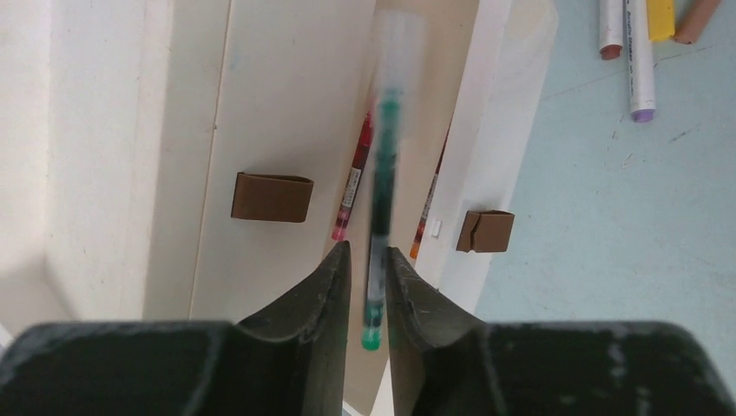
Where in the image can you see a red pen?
[356,173]

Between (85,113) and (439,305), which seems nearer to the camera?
(439,305)

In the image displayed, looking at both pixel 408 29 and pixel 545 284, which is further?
pixel 545 284

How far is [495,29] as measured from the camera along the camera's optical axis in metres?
0.152

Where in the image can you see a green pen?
(383, 173)

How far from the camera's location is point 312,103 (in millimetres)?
173

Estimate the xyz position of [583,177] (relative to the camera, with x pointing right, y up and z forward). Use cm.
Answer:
(15.4, 2.3, 26.7)

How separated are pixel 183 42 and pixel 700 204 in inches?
11.47

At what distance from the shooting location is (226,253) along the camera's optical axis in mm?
162

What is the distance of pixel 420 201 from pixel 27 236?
0.269 m

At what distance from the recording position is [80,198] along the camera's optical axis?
0.206 meters

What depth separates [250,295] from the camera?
0.178 metres

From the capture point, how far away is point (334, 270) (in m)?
0.112

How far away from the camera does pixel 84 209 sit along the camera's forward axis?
20.1 cm

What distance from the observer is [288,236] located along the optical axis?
184 millimetres

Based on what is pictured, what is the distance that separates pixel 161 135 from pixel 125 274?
0.059 meters

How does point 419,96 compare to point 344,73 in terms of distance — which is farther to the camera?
point 419,96

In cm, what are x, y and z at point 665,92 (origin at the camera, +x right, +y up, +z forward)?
(18.9, 7.5, 23.6)

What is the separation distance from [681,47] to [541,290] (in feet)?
0.606
